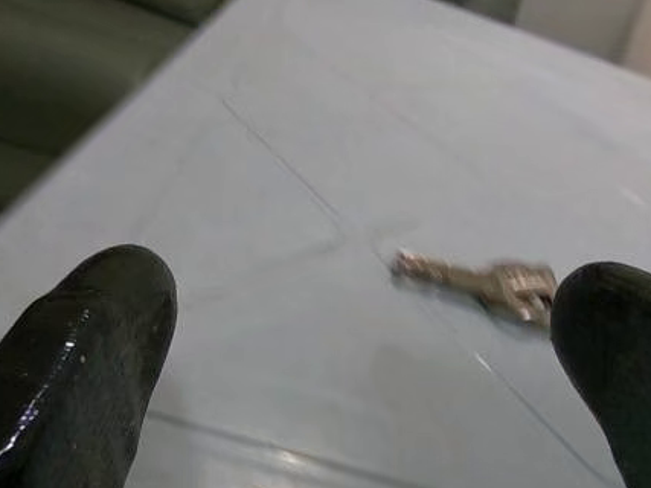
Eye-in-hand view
Could you check which is nearer to the camera, the spot at [41, 80] or the spot at [223, 260]?
Options: the spot at [223, 260] | the spot at [41, 80]
the spot at [223, 260]

How much larger is the depth of the spot at [490, 34] than that of the spot at [392, 186]?
Options: 22 cm | 42 cm
42 cm

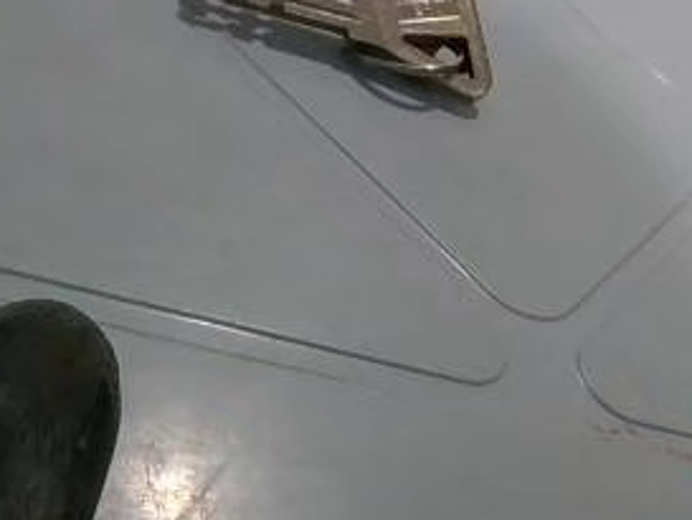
Could you check which is nearer to the camera, the spot at [51, 435] or the spot at [158, 227]?
Options: the spot at [158, 227] | the spot at [51, 435]
the spot at [51, 435]

How much larger is the depth of the spot at [498, 176] than that of the spot at [558, 351]?
Options: 2 cm | 5 cm | 9 cm | 3 cm
3 cm

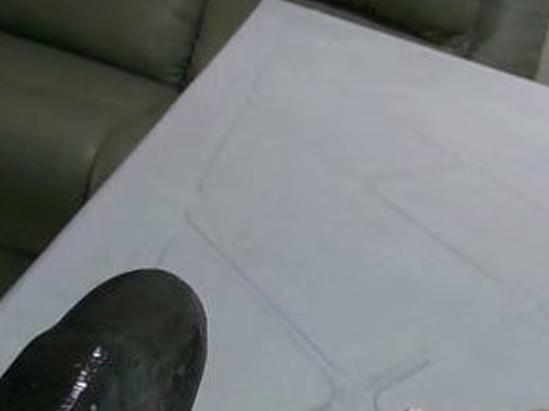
Could you check which is nearer to the camera, the spot at [533, 389] or the spot at [112, 204]?
Options: the spot at [112, 204] | the spot at [533, 389]
the spot at [533, 389]

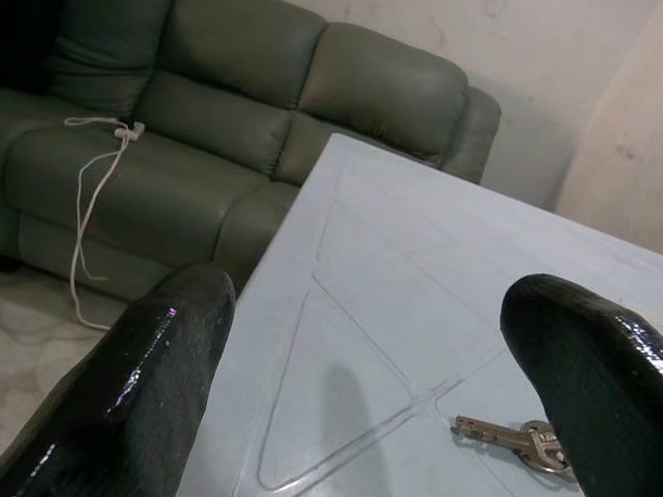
Could you check which is nearer to the camera, the spot at [294, 393] or the spot at [289, 462]?
Options: the spot at [289, 462] | the spot at [294, 393]
the spot at [289, 462]

